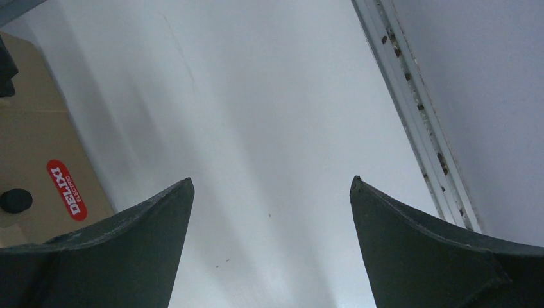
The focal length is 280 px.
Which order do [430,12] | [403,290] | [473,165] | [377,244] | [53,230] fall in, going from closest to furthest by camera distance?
[403,290] → [377,244] → [53,230] → [430,12] → [473,165]

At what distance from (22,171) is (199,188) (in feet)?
0.610

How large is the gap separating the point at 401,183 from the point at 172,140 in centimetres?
30.9

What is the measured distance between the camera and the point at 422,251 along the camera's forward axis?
0.254 feet

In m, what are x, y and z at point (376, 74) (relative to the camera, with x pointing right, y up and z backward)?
(0.127, 0.099, -0.343)

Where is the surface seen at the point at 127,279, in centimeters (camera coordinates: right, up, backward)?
(-4.4, -3.7, -8.2)

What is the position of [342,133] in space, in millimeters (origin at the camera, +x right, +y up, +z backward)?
(87, 27, -353)

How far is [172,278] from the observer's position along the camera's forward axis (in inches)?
4.63

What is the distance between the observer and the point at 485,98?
0.345m

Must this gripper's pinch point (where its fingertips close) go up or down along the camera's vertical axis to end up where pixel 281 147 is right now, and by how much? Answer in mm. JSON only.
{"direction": "up", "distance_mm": 26}

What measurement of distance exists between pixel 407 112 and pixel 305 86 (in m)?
0.138

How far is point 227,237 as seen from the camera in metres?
0.386

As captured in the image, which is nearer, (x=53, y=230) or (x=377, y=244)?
(x=377, y=244)

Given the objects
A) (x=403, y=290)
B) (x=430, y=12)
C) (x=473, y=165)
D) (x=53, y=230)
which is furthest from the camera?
(x=473, y=165)

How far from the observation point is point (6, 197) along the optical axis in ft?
0.798

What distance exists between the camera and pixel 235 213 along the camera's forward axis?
38.1 cm

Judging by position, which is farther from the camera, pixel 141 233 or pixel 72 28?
pixel 72 28

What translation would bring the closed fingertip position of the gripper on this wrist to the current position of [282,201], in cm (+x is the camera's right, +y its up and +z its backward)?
(1.3, -4.7, -22.3)

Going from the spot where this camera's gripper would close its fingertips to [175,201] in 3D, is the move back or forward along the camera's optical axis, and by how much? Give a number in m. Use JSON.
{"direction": "back", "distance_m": 0.029}

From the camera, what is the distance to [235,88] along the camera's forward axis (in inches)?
14.20

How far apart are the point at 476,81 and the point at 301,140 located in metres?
0.231

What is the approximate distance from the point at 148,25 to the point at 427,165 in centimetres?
41.6

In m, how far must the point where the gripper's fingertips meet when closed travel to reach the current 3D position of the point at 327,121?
0.223

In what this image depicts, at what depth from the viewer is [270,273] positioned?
1.269 feet

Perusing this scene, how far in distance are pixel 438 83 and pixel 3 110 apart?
1.645 feet

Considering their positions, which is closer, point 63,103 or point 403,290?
point 403,290

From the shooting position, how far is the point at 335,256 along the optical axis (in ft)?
1.230
